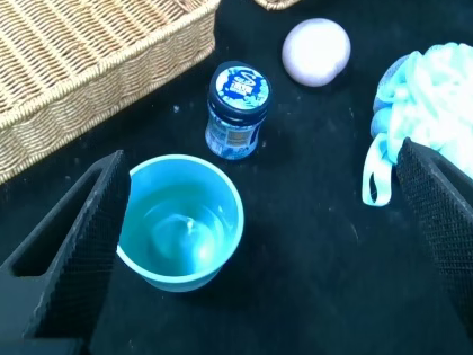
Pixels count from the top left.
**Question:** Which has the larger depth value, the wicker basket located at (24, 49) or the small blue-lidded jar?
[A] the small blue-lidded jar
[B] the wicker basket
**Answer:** B

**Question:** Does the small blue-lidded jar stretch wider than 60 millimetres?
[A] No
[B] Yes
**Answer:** A

